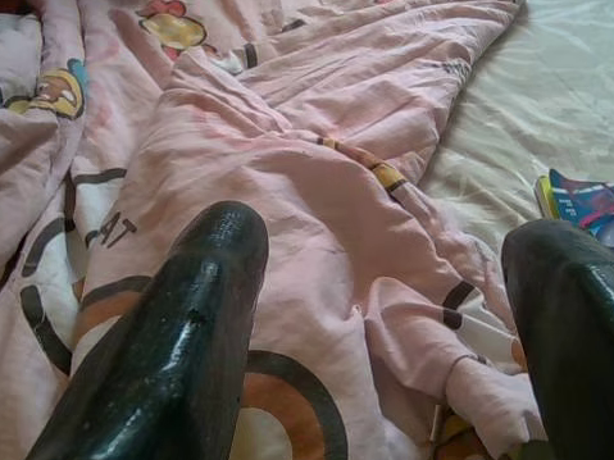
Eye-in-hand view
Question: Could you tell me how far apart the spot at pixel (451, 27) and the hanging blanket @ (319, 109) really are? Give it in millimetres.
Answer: 221

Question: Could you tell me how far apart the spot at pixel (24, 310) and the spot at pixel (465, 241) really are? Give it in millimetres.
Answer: 271

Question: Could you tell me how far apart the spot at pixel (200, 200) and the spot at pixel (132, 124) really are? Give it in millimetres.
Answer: 165

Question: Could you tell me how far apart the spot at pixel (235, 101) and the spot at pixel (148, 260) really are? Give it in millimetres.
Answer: 165

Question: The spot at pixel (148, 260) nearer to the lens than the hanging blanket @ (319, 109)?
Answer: Yes

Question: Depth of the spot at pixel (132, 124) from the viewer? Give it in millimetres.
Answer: 434

